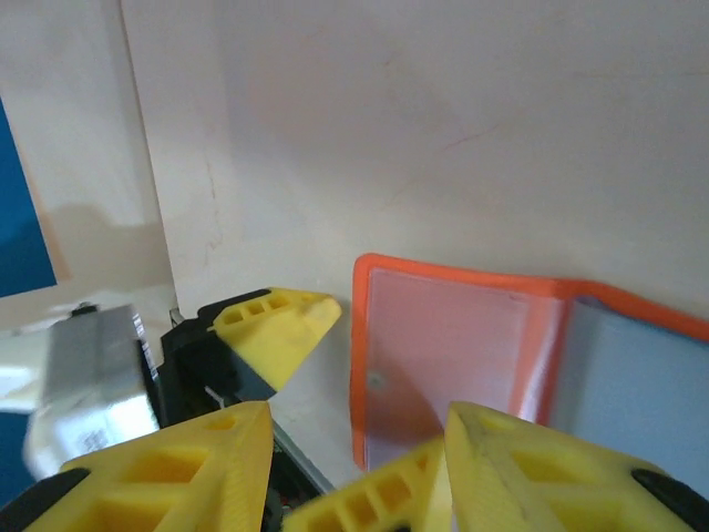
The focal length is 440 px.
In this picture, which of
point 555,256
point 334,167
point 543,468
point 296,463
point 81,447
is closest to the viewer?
point 543,468

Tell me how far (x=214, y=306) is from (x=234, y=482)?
0.167 metres

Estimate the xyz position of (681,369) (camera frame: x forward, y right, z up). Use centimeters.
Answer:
(11.4, 8.7, -2.7)

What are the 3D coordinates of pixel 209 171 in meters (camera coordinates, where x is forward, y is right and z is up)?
(0.370, -0.121, 0.081)

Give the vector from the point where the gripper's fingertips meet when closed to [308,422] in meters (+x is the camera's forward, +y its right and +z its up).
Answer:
(0.237, -0.035, -0.086)

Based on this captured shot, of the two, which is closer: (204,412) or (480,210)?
(480,210)

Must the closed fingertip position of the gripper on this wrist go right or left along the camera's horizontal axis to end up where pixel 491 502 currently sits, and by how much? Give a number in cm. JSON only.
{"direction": "right", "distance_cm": 2.0}

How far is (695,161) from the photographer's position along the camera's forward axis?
10.3cm

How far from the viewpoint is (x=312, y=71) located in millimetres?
216

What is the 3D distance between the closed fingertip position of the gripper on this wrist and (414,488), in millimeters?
62

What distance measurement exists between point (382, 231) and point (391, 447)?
0.097m

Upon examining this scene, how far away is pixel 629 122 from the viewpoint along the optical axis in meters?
0.112

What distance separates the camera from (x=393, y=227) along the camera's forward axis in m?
0.197

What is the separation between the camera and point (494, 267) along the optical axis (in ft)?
0.517

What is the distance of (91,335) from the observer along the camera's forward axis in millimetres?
128

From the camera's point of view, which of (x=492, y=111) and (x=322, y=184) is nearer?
(x=492, y=111)

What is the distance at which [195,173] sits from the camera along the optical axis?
401mm

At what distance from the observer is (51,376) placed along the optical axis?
11.5 centimetres

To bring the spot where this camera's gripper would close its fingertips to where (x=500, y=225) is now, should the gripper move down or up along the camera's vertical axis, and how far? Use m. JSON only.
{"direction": "up", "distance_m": 0.048}

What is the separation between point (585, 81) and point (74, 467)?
14.3 cm

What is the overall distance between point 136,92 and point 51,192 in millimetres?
159

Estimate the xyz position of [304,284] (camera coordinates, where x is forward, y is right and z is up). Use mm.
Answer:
(281, -31, -12)

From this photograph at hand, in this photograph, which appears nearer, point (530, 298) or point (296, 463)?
point (530, 298)

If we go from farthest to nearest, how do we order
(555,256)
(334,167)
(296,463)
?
(296,463), (334,167), (555,256)

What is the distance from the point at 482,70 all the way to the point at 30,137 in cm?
54.0

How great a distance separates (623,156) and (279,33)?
7.39 inches

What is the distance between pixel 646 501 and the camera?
2.23 inches
